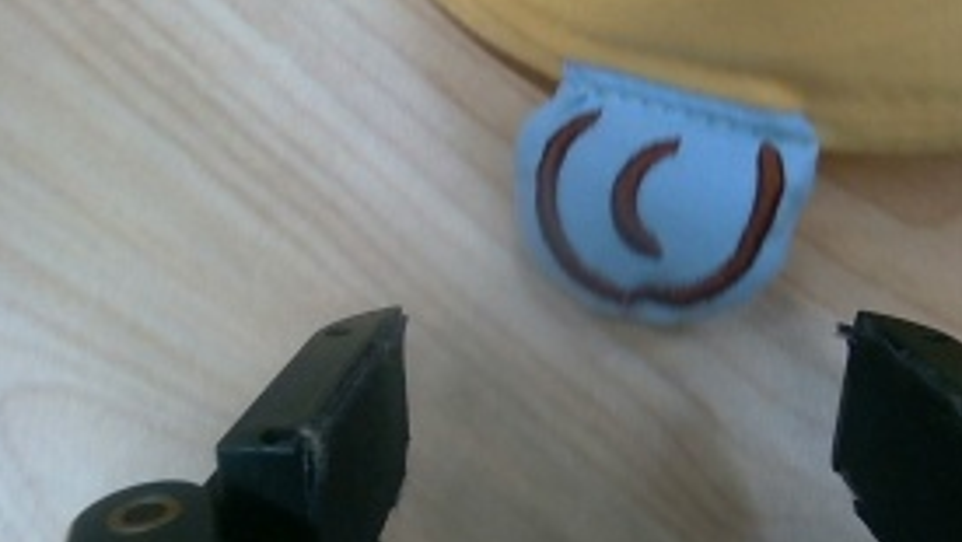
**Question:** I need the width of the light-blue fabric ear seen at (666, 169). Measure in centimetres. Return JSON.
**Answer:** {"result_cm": 4.1}

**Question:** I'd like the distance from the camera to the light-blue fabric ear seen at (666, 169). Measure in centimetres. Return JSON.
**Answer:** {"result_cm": 10.9}

